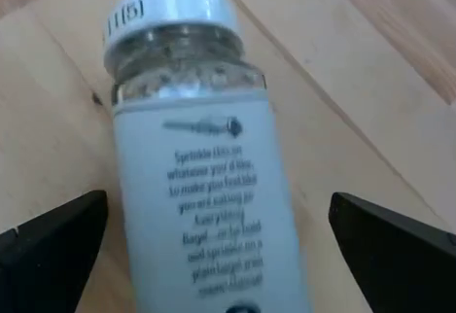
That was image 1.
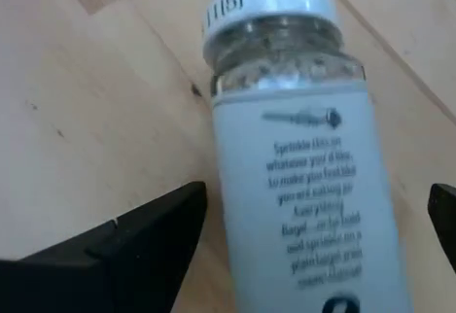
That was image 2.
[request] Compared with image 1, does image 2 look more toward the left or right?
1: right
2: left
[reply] 2
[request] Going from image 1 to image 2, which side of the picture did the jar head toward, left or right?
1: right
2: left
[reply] 1
